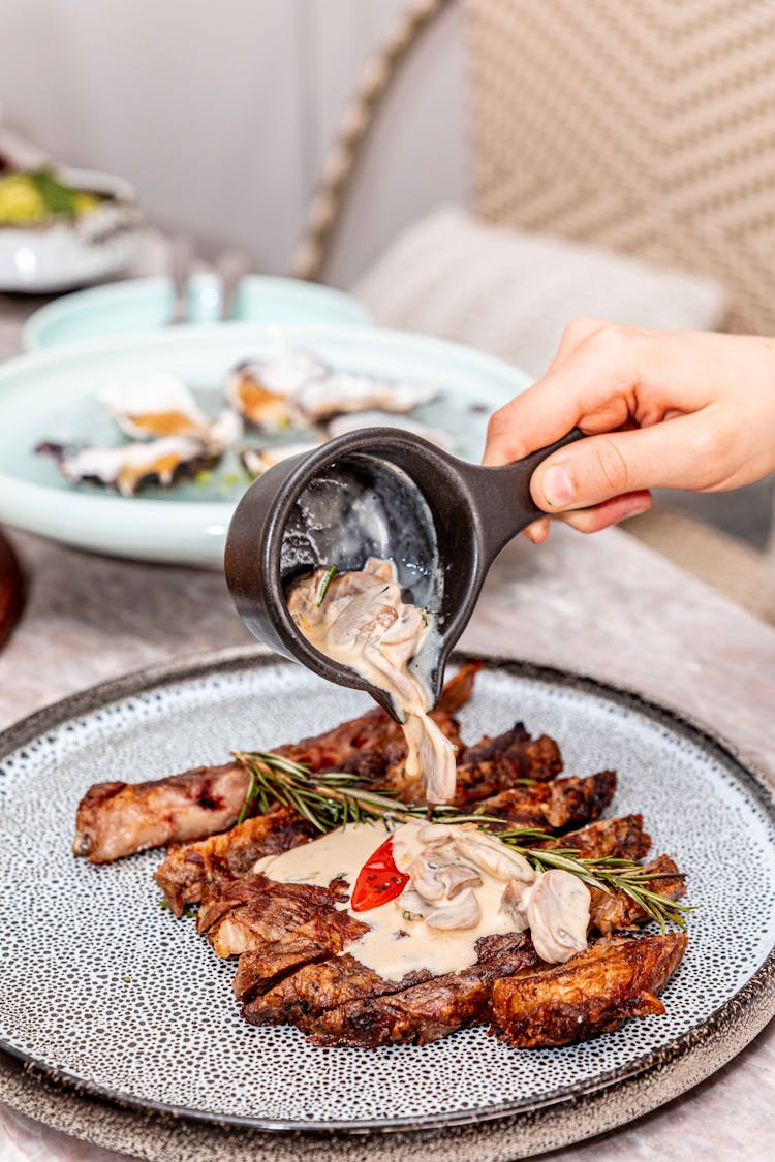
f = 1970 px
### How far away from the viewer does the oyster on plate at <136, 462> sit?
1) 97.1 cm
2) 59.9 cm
1) 97.1 cm

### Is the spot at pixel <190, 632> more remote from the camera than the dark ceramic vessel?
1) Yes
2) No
1) Yes

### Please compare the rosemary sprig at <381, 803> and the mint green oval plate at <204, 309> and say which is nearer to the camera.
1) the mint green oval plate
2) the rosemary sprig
2) the rosemary sprig

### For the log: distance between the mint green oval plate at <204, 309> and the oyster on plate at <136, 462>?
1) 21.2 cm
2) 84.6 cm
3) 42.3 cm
3) 42.3 cm

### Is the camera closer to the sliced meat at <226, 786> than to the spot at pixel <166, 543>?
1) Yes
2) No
1) Yes

